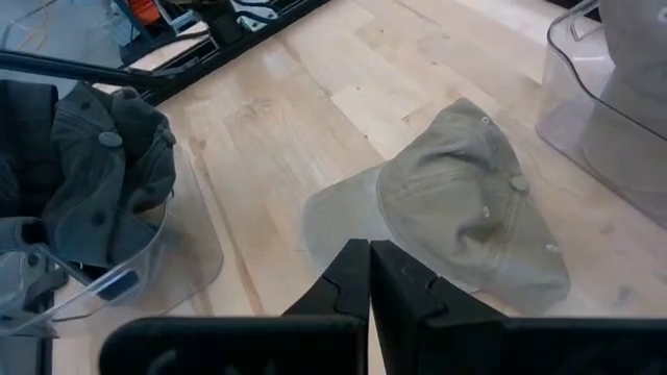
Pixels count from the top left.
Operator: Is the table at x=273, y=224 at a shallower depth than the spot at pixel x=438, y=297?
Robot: no
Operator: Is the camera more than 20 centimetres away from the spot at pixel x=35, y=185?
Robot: yes
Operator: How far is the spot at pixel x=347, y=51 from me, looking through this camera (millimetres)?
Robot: 503 millimetres
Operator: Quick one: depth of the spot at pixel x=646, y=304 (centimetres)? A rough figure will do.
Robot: 25 centimetres
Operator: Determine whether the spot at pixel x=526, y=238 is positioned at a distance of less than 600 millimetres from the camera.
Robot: yes
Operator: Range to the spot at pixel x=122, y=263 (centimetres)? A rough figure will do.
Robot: 26 centimetres
